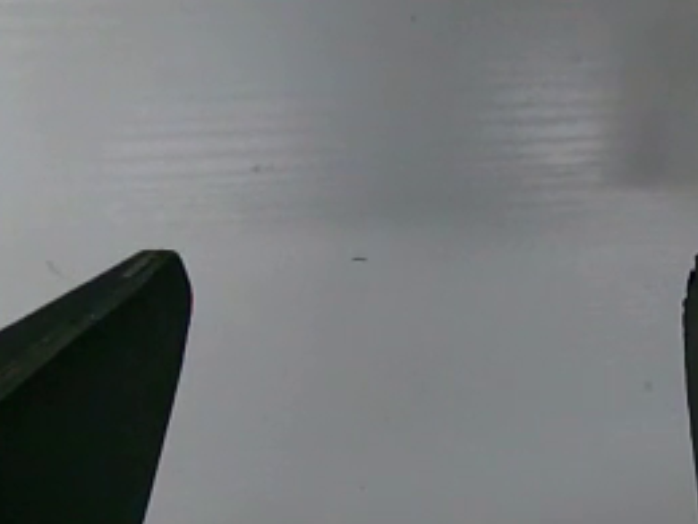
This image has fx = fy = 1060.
Question: Depth check: is the spot at pixel [398, 444] in front of the spot at pixel [17, 63] from the camera's point of view?
Answer: no

Question: Let me check the distance from the spot at pixel [17, 63] to the spot at pixel [460, 189]. (Unit: centimeters) Roughly is fine.
Answer: 11 cm

Question: Is the spot at pixel [92, 399] less than 20 cm out from the lens?
Answer: yes

Question: Find the depth of the spot at pixel [17, 243]. (Unit: centimeters) Roughly is fine.
Answer: 26 cm

Question: What's the z-distance of the spot at pixel [146, 237] from the camera in centimeters? Roughly is fine.
Answer: 26 cm

Question: Tell me how far into the scene the spot at pixel [194, 272] sits, measured from the camera. (Unit: centimeters) Roughly is fine.
Answer: 27 cm

Question: Give the depth of the spot at pixel [460, 189] relative to the camera. (Unit: centimeters) Roughly is fine.
Answer: 27 cm

